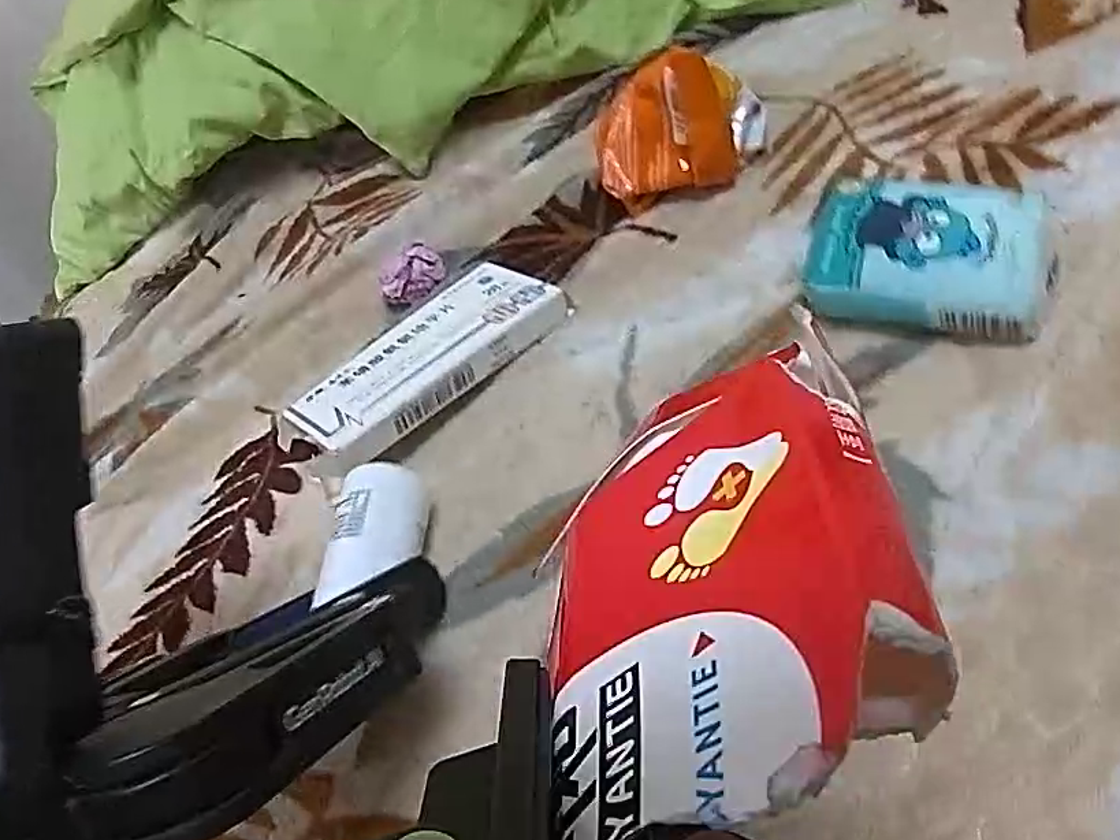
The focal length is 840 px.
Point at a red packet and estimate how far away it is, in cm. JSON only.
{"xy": [745, 619], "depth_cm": 8.7}
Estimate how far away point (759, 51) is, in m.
0.421
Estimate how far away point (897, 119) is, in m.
0.314
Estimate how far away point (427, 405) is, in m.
0.302
